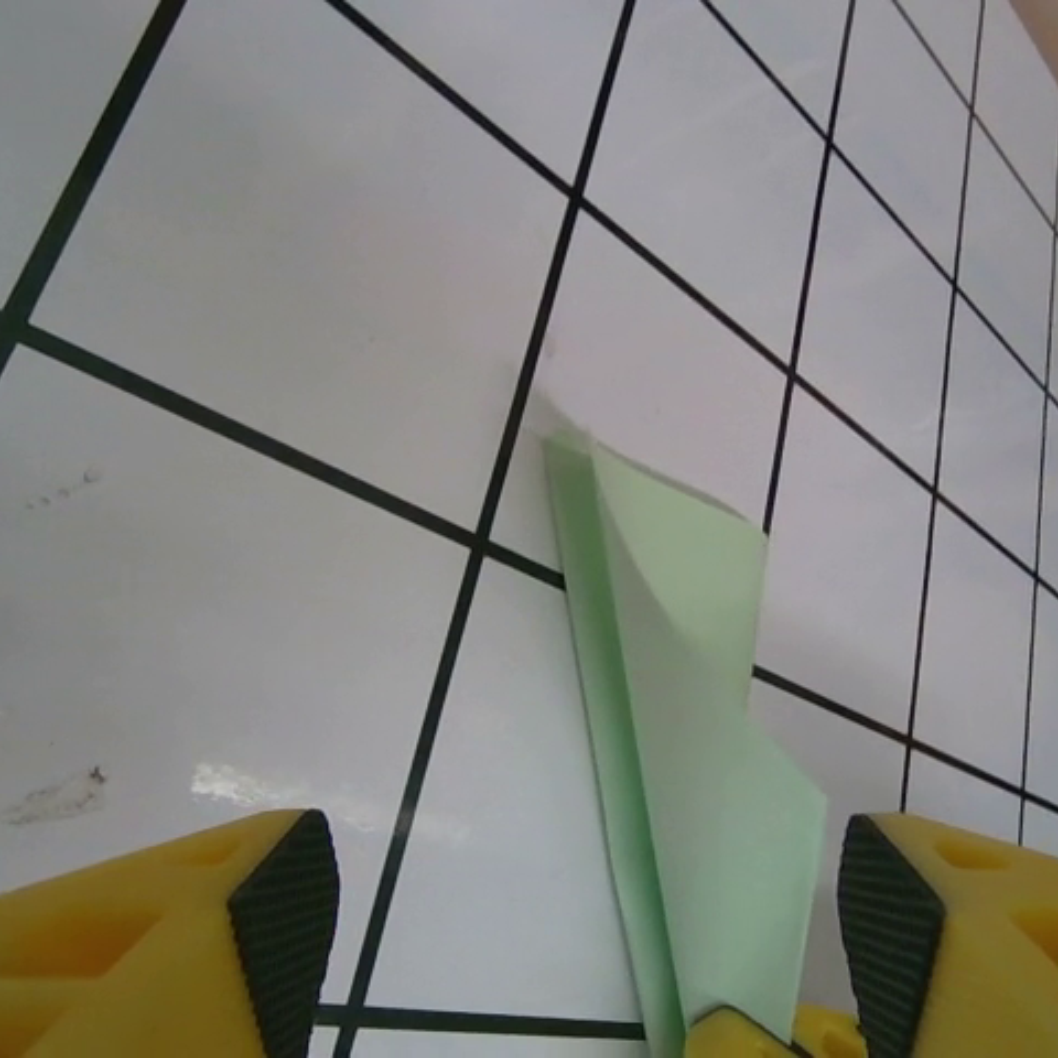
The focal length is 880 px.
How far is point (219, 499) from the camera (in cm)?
16.4
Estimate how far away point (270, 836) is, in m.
0.083
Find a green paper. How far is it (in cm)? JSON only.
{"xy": [715, 825], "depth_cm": 22.9}
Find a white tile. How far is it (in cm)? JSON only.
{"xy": [311, 263], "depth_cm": 18.1}
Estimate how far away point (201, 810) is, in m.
0.156
